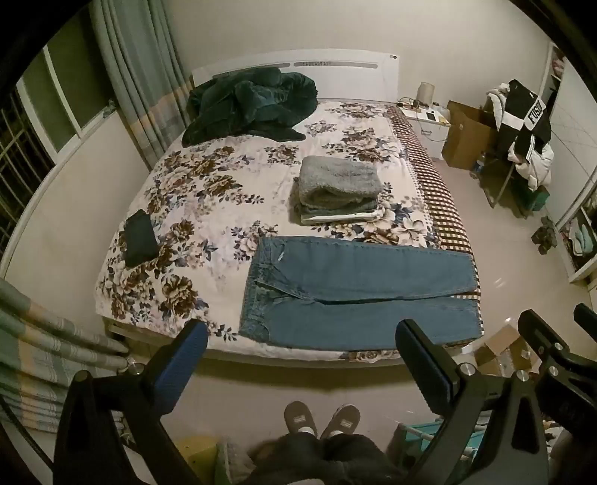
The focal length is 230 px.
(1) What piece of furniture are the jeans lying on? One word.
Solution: Bed
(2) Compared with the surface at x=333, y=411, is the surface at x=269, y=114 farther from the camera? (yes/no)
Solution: yes
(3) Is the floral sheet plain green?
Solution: No, it is a pale sheet with a brown and dark blue floral pattern.
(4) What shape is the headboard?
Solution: The headboard is a long rectangle.
